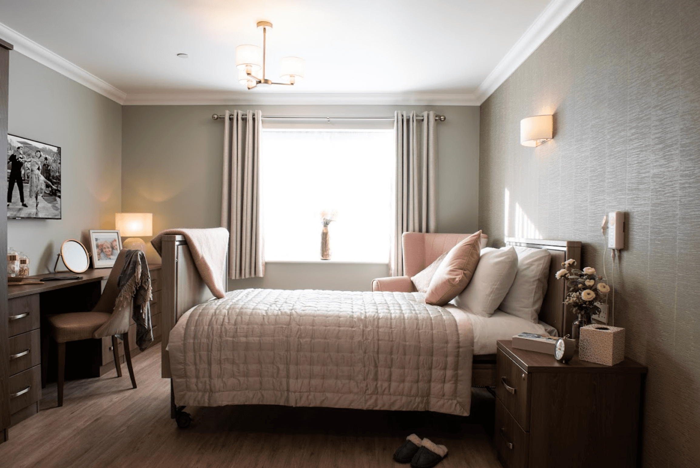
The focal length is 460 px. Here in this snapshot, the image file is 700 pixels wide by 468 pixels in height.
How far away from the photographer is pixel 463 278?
2777 mm

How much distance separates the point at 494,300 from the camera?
262cm

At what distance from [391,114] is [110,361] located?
353 cm

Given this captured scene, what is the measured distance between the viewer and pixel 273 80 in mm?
4387

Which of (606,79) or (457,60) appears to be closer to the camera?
(606,79)

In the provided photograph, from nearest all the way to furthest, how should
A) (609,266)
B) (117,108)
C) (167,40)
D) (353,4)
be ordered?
(609,266) → (353,4) → (167,40) → (117,108)

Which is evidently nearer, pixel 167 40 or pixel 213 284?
pixel 213 284

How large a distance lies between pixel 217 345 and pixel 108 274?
6.05ft

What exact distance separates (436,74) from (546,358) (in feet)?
9.71

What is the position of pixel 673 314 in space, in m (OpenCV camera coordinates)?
(1.28, 0.32, 1.82)

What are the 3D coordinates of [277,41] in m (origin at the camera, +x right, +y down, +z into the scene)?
(-0.54, -1.45, 3.48)

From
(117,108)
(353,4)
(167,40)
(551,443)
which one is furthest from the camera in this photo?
(117,108)

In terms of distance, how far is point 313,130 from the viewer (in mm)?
5043

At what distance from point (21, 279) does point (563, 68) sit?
12.3 ft

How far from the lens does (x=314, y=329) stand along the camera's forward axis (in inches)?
98.4

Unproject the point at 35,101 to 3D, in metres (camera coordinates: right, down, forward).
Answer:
(-2.51, -1.06, 3.68)

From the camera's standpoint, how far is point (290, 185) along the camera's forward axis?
202 inches

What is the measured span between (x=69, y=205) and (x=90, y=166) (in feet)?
1.74

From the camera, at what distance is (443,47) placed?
3.58m

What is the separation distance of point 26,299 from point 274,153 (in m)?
2.93

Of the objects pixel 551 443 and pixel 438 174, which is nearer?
pixel 551 443

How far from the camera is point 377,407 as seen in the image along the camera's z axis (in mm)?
2441

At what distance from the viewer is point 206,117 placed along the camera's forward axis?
499 centimetres
